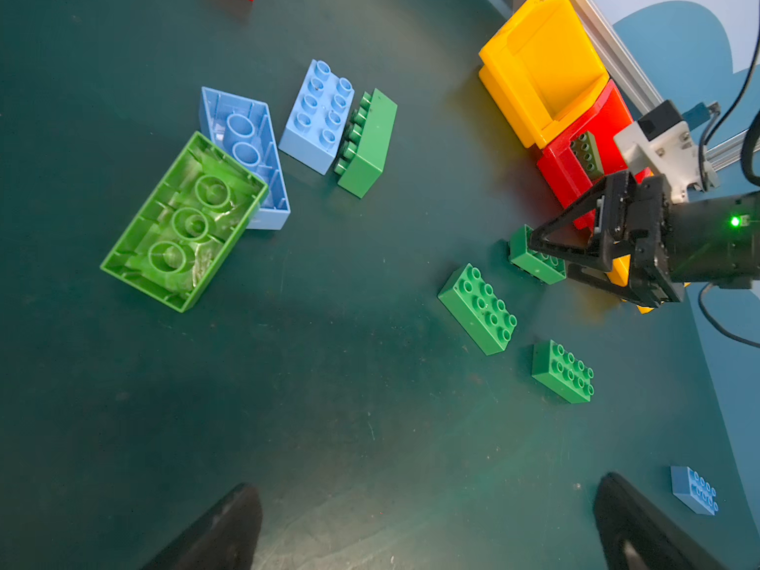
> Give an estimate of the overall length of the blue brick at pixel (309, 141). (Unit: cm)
About 6.4 cm, I think.
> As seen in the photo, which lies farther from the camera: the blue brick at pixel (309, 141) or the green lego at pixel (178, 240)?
Farther: the blue brick
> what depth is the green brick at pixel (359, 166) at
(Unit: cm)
Approximately 21.3 cm.
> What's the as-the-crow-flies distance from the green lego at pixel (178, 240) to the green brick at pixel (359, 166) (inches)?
The distance is about 4.4 in.
